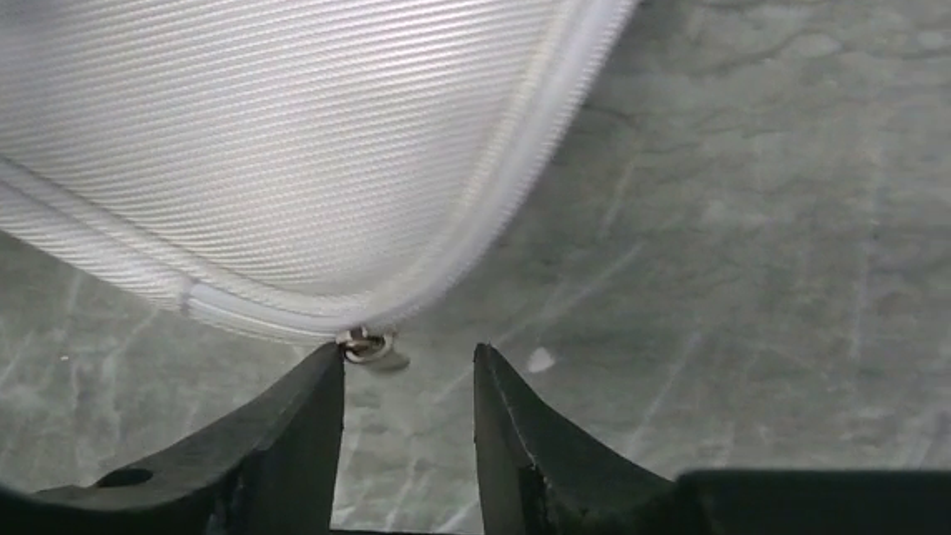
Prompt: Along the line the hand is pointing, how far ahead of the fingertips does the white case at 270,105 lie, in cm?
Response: 2.8

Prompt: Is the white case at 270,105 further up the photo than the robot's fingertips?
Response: yes

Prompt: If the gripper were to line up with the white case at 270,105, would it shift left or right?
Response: left

